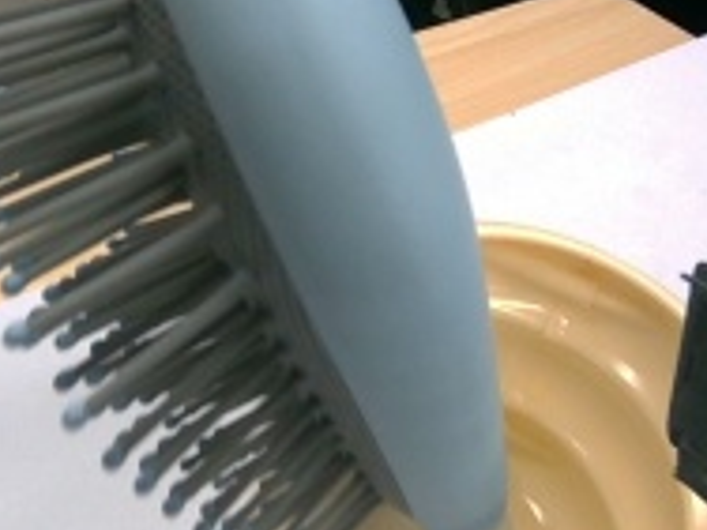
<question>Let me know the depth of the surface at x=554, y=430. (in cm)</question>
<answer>The camera is 21.7 cm from the surface at x=554, y=430.</answer>
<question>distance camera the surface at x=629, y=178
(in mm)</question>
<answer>Around 393 mm.</answer>
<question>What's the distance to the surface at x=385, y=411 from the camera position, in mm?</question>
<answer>The depth is 95 mm.</answer>
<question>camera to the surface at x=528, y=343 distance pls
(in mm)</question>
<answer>The camera is 211 mm from the surface at x=528, y=343.</answer>
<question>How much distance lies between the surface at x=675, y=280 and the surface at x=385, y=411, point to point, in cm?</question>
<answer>I get 28.5 cm.</answer>
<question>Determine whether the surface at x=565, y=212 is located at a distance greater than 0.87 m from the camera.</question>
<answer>No.</answer>
